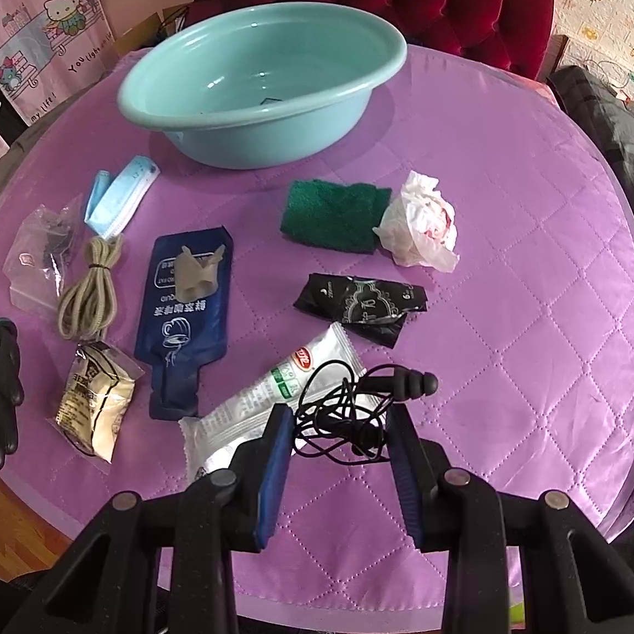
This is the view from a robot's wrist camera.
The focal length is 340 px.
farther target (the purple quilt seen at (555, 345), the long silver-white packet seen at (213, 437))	purple quilt
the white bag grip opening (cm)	5
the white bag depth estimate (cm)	19
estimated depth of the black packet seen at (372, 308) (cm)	21
